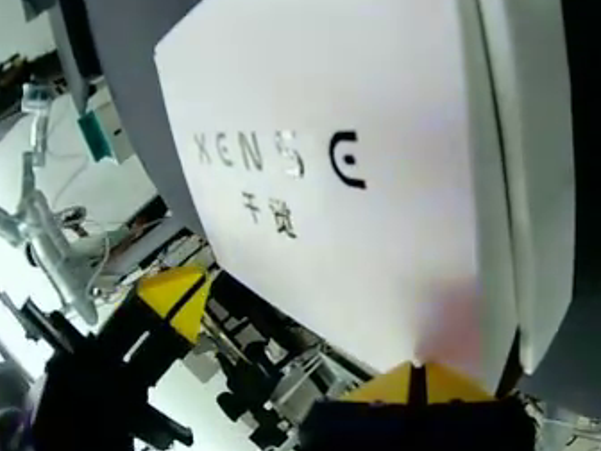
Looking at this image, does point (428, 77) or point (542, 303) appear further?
point (542, 303)

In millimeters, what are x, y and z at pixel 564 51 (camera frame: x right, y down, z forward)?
(63, -45, 69)

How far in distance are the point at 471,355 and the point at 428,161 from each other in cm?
5.1

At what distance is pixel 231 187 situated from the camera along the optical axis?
15.8cm

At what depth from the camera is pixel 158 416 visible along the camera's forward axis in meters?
0.21

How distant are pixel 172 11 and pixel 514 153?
0.900 ft

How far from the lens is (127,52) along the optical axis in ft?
1.31

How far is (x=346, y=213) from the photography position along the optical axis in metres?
0.10

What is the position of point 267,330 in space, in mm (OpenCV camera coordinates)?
(-270, 761, 2707)

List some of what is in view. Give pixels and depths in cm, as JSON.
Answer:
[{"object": "box", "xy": [351, 115], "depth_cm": 8.2}]

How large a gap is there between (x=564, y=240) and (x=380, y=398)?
2.70 inches

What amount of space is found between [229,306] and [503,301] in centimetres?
289.3

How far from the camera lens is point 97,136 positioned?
2344 mm

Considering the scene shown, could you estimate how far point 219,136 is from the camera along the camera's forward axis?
0.15 meters

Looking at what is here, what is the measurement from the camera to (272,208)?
0.13 metres

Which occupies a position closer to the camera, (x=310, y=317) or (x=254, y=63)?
(x=254, y=63)

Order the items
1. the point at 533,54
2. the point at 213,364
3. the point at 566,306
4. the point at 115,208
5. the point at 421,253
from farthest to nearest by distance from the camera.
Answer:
1. the point at 213,364
2. the point at 115,208
3. the point at 566,306
4. the point at 421,253
5. the point at 533,54

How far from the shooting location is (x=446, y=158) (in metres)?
0.07
